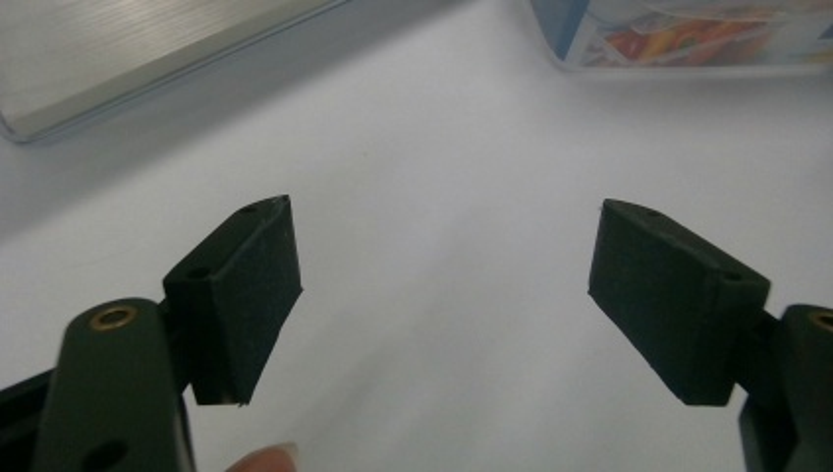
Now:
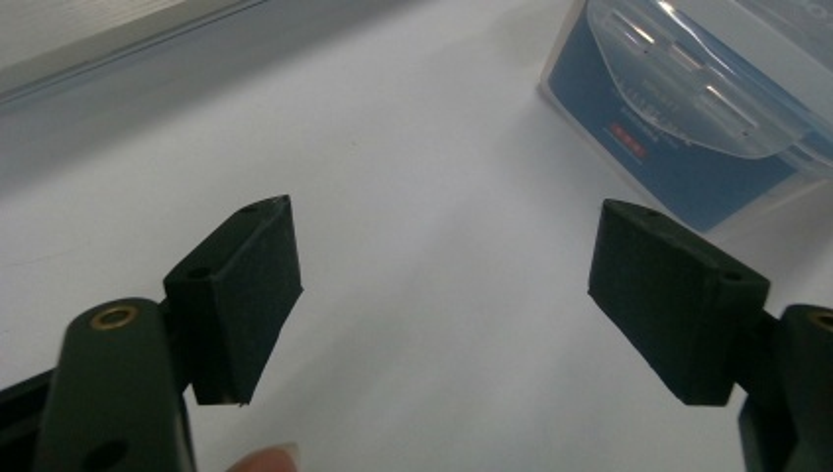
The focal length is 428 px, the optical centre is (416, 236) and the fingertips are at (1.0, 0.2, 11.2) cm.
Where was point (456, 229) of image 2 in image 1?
[460, 234]
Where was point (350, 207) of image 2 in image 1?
[359, 214]
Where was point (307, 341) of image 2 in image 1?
[315, 346]
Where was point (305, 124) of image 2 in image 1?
[320, 138]
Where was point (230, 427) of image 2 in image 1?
[242, 432]
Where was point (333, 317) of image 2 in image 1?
[339, 322]
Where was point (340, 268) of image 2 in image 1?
[347, 273]
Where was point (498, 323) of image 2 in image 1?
[501, 325]
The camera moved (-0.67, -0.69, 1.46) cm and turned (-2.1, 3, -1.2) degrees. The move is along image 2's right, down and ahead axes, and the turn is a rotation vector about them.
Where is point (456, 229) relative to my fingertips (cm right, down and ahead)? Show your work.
Match in image 1: (460, 234)
Lens distortion: small
With the camera's turn undone = (460, 234) rotated by (2.1, -3, 1.2) degrees = (438, 219)
Shift in x = 438 - 456 = -18 px
Pixels from centre = 438 - 416 = 22 px
Depth = (focal length × move right - pixels from centre × move ahead) / shift = (428 × (-0.67) - 22 × 1.46) / (-18) = (-286.76 - 32.12) / (-18) = -318.88 / (-18) = 17.7 cm
Right of the camera = (x - centre x) × depth / focal length = (456 - 416) × 17.7 / 428 = 1.7 cm
Down from the camera = (y - centre y) × depth / focal length = (229 - 236) × 17.7 / 428 = -0.3 cm
Offset = (right, down, depth) - fingertips = (1.7, -0.3, 17.7) - (1.0, 0.2, 11.2) = (0.7, -0.5, 6.5) cm
Between the fingers? no
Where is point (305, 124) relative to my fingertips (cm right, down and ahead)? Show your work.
Match in image 1: (320, 138)
Lens distortion: small
With the camera's turn undone = (320, 138) rotated by (2.1, -3, 1.2) degrees = (297, 118)
Shift in x = 297 - 305 = -8 px, too small to triangulate
Estimated depth ≈ 18.8 cm
Right of the camera = (x - centre x) × depth / focal length = (305 - 416) × 18.8 / 428 = -4.9 cm
Down from the camera = (y - centre y) × depth / focal length = (124 - 236) × 18.8 / 428 = -4.9 cm
Offset = (right, down, depth) - fingertips = (-4.9, -4.9, 18.8) - (1.0, 0.2, 11.2) = (-5.9, -5.1, 7.6) cm
Between the fingers? no
